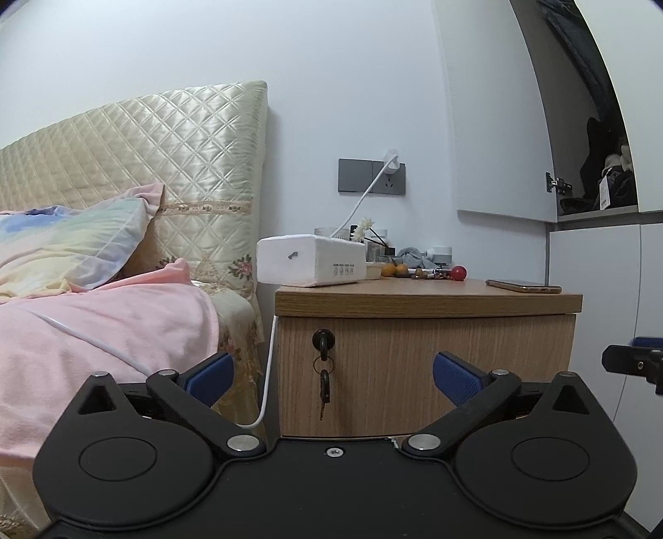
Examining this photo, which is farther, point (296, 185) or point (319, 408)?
point (296, 185)

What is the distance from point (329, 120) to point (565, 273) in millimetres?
771

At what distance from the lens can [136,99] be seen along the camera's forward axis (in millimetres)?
576

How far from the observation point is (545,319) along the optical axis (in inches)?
12.92

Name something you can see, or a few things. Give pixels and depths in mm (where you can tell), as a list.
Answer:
- wooden nightstand [427, 299]: 306 mm
- drawer [427, 373]
- key [324, 384]: 277 mm

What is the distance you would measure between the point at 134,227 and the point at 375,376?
491 mm

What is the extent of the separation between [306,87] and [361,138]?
21.1 centimetres

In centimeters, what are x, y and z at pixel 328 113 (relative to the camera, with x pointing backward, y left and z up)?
(-72.5, 2.5, 42.7)

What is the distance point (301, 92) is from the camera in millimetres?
716

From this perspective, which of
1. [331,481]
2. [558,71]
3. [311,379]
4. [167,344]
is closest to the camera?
[331,481]

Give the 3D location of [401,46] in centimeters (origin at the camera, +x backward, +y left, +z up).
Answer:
(-71.9, -19.1, 69.0)

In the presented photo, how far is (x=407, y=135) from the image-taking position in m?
0.741

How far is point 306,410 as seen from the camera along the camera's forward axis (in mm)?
313

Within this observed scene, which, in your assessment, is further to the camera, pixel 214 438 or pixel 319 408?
pixel 319 408

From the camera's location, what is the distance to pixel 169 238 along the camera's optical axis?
0.576 m

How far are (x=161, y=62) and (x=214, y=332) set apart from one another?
899 mm

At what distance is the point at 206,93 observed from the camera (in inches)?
23.45

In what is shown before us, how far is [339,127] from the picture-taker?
2.395ft
